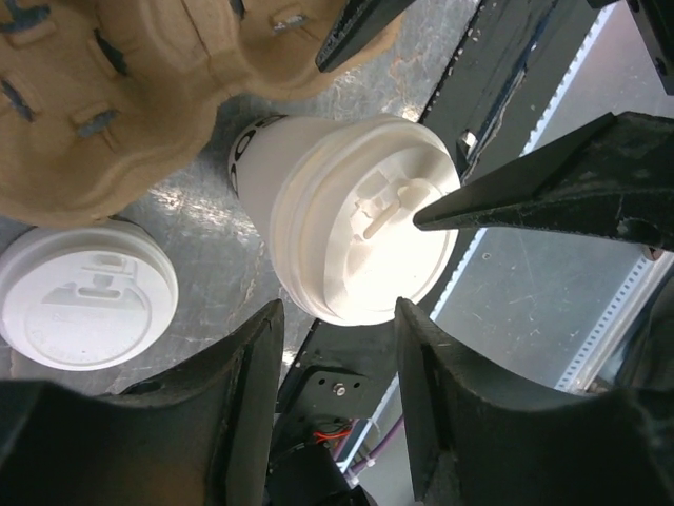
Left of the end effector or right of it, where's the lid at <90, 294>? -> Left
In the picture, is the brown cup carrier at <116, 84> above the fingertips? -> Yes
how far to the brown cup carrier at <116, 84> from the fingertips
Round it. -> About 16cm
